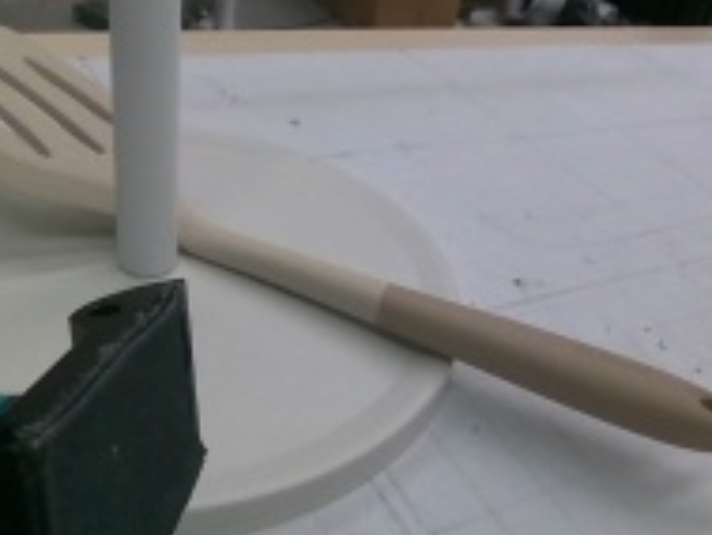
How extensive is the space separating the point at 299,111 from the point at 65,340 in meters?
0.219

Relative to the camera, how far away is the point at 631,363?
234 mm

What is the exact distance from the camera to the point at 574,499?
0.230 meters

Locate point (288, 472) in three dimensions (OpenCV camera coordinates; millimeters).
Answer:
(-17, 53, 212)

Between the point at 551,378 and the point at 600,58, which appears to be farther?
the point at 600,58

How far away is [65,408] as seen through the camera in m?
0.070

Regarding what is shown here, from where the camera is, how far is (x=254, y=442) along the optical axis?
0.717ft

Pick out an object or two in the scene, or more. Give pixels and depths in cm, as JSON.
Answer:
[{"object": "pole", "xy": [145, 47], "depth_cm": 23.0}, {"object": "spatula", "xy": [408, 307], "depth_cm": 25.7}]

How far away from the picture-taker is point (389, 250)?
12.09 inches

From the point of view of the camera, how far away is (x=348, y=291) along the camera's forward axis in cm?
26.5

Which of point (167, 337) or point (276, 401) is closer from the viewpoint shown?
point (167, 337)

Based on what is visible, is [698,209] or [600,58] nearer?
[698,209]

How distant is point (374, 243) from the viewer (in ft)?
1.019

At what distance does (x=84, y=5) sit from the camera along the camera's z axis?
7.682 ft

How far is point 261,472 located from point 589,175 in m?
0.271

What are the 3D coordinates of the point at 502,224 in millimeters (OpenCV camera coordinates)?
(66, -19, 360)

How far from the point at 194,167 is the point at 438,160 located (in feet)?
0.416

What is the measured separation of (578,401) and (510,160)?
20.5 centimetres
